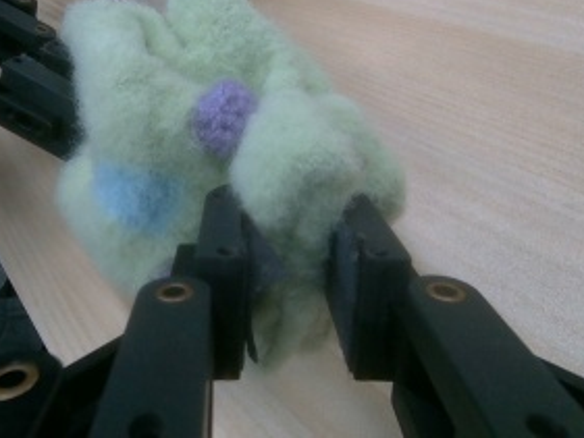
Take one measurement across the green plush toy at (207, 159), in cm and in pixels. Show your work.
Real size ≈ 7.2 cm
Endpoints: (103, 270), (306, 56)
Size in pixels = √((306 - 103)² + (270 - 56)²) = 295 px
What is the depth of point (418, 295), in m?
0.069
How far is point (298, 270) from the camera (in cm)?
8.9
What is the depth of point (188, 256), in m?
0.082
